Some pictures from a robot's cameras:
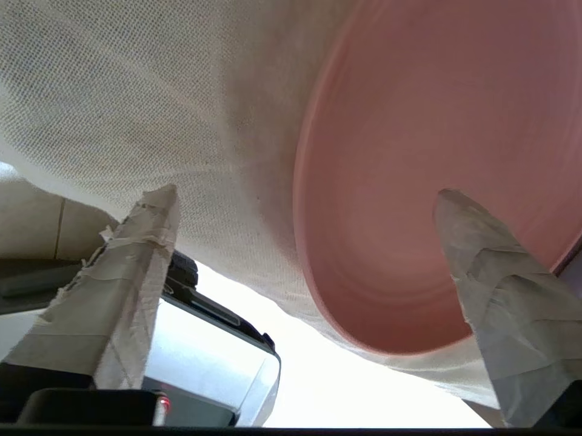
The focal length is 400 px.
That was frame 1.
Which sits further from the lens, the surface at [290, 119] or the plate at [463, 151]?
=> the plate at [463, 151]
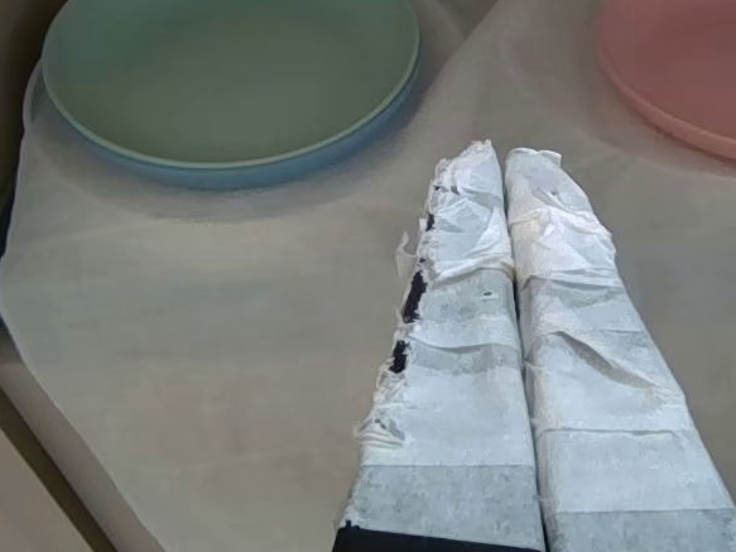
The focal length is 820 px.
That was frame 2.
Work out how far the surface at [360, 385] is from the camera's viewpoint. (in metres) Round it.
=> about 0.42 metres
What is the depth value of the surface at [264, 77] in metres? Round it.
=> about 0.46 metres
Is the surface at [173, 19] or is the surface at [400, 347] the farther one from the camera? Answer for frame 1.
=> the surface at [400, 347]
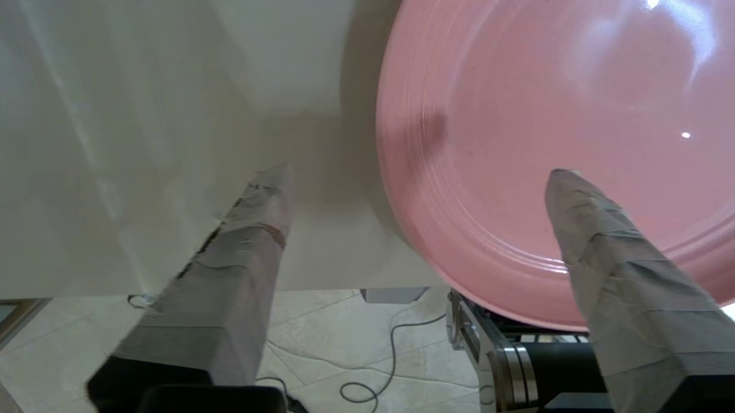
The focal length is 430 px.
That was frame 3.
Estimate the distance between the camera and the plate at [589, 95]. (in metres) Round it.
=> about 0.17 metres
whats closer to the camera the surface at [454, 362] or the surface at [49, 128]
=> the surface at [49, 128]
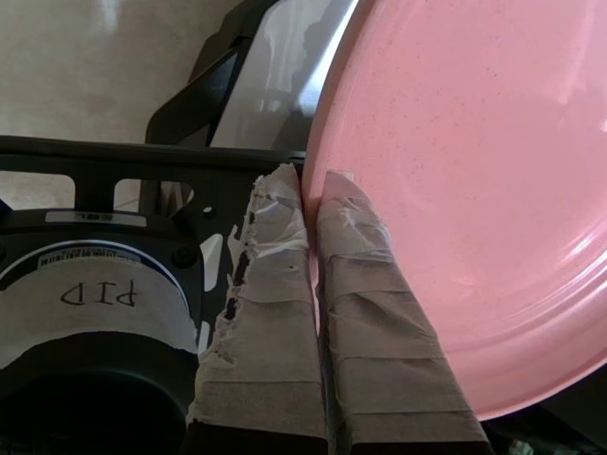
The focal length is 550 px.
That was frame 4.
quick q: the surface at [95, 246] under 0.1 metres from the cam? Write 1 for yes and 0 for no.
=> 0
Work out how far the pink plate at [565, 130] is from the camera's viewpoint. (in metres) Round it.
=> about 0.19 metres
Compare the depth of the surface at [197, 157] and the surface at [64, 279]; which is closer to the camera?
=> the surface at [64, 279]
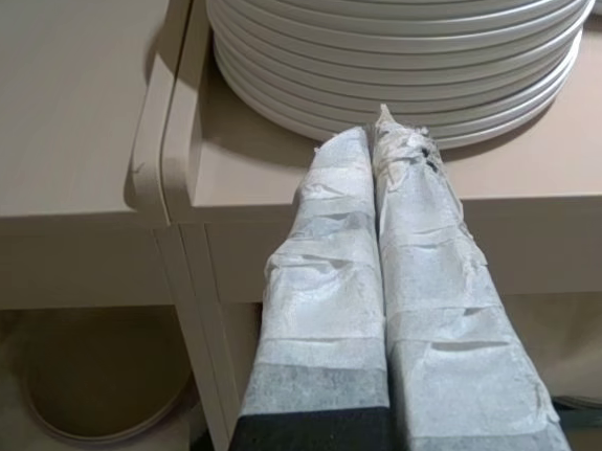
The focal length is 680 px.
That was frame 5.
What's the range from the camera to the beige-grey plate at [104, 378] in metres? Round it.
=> about 0.76 metres
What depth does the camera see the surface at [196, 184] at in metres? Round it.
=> about 0.38 metres
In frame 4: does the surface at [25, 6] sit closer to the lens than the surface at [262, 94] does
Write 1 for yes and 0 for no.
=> 0
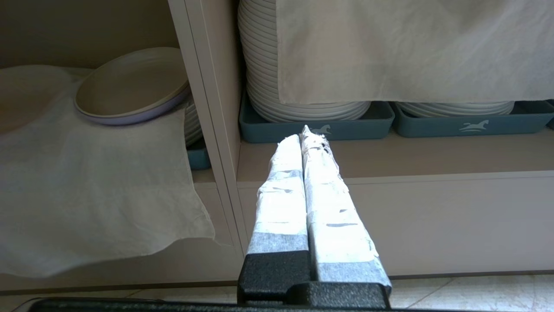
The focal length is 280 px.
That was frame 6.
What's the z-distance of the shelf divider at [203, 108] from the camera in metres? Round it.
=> about 0.33 metres
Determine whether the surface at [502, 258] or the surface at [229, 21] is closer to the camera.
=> the surface at [229, 21]
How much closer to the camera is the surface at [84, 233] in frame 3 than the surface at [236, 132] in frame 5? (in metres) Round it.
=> 0.19 metres
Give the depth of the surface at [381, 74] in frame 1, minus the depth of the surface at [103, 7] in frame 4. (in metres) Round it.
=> -0.46 metres
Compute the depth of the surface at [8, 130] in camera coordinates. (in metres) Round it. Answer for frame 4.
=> about 0.63 metres
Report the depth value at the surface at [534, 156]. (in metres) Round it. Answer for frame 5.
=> about 0.38 metres
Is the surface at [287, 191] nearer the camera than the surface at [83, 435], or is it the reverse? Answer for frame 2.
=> the surface at [287, 191]
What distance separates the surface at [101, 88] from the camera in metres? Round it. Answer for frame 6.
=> about 0.47 metres
